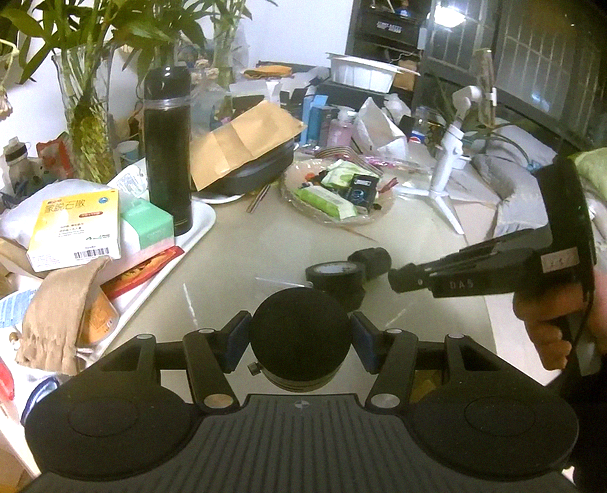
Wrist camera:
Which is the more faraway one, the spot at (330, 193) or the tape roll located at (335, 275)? The spot at (330, 193).
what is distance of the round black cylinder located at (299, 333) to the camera Approx. 12.9 cm.
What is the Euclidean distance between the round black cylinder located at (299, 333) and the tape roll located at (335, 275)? Approx. 19.3 cm.
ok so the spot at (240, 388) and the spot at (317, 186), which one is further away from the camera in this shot The spot at (317, 186).
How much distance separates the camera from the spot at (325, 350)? Approx. 12.5 cm.
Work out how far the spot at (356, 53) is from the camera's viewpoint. Approx. 114.1 cm.
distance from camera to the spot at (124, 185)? Approx. 33.9 cm.
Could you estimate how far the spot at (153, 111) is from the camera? Approx. 27.9 cm.
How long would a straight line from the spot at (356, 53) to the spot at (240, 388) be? Approx. 148.8 cm.
